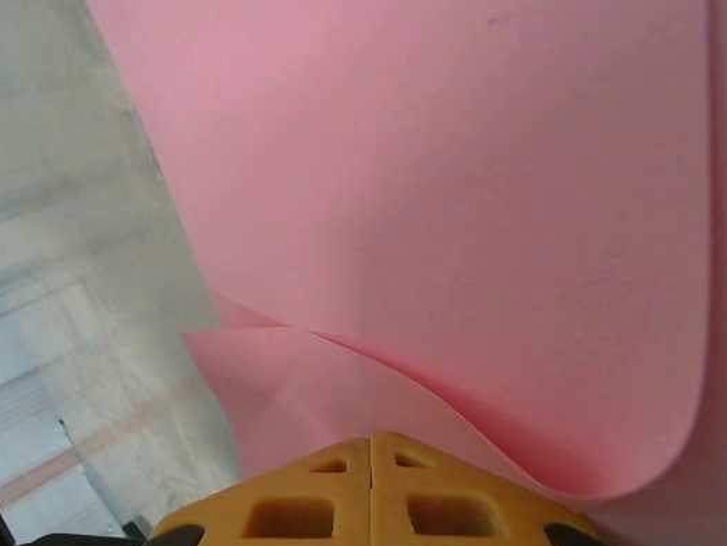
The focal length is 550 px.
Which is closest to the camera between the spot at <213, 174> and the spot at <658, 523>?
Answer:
the spot at <658, 523>
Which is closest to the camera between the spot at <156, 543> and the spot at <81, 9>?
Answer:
the spot at <156, 543>
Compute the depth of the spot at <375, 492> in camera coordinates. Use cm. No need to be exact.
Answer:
approx. 7 cm
